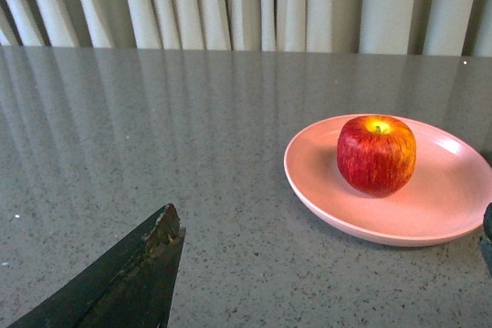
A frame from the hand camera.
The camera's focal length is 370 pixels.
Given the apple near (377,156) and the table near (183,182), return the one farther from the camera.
the table
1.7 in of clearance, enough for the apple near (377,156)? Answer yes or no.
no
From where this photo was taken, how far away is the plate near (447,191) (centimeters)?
The plate near (447,191) sits about 34.0 cm away.
